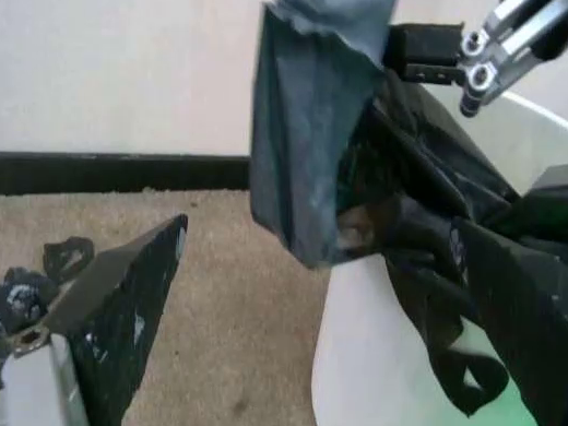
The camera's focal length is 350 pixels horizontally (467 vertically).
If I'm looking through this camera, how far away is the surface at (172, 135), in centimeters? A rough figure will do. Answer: 56
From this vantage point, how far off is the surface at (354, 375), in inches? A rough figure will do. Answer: 12
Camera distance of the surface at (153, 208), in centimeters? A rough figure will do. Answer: 57
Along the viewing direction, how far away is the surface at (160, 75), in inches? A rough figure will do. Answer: 20
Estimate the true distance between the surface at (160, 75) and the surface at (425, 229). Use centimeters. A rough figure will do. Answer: 44
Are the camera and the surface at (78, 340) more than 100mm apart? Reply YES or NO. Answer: NO
